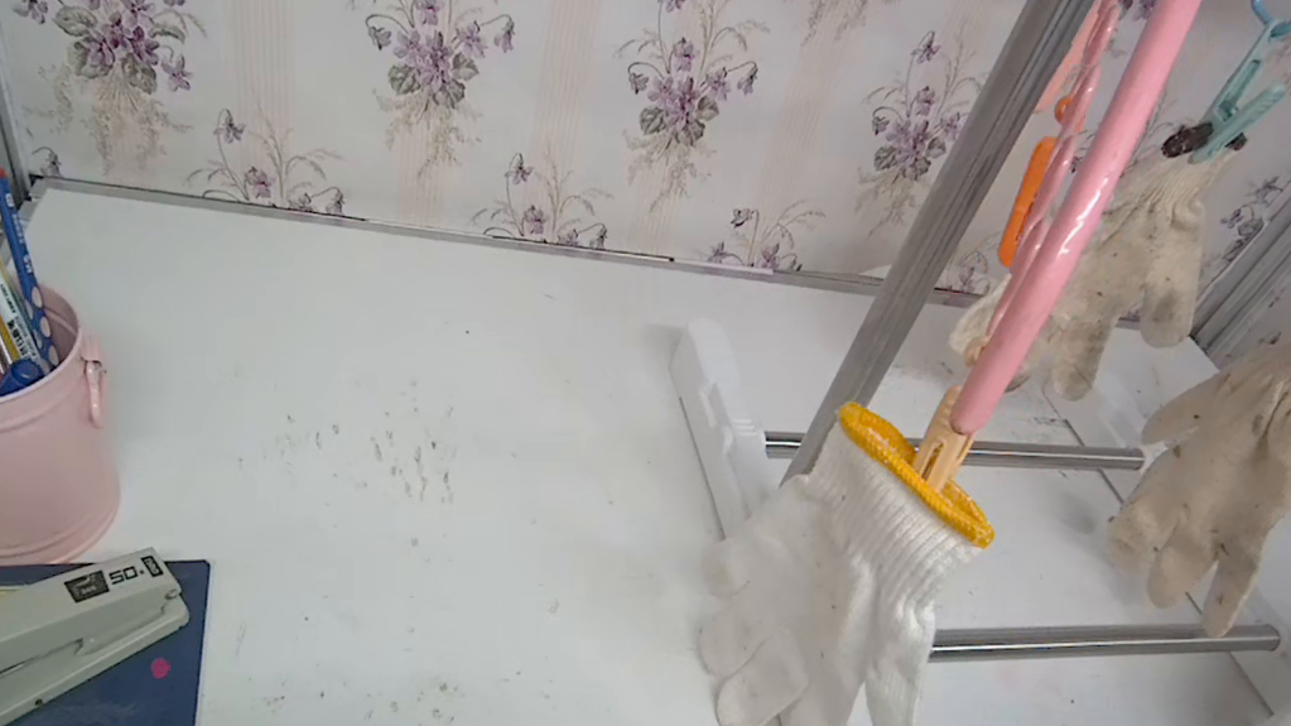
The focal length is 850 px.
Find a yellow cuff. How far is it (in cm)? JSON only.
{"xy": [867, 428], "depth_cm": 34.6}
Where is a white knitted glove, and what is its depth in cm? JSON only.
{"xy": [825, 576], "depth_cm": 39.3}
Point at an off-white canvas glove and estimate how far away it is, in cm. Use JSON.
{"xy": [1137, 270], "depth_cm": 59.9}
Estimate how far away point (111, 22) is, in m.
0.624
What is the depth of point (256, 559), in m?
0.478
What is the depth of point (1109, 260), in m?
0.599
